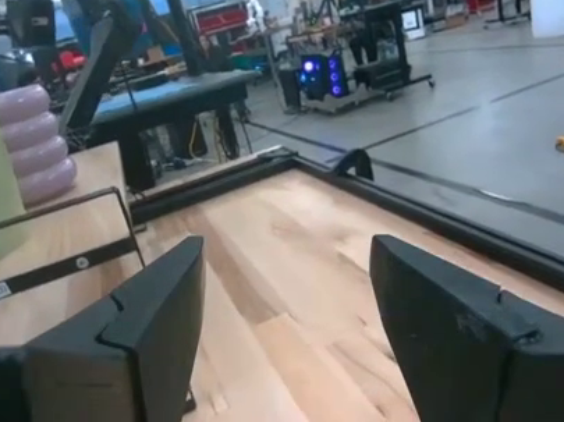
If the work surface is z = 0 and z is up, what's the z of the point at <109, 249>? Approx. 14.5 cm
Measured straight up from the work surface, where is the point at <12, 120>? Approx. 23.1 cm
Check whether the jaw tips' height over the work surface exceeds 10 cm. Yes
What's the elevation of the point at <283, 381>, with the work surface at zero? Approx. 0.0 cm
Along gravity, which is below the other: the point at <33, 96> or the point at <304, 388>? The point at <304, 388>
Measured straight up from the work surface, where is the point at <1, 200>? Approx. 18.8 cm
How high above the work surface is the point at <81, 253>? Approx. 14.9 cm
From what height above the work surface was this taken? Approx. 26.2 cm
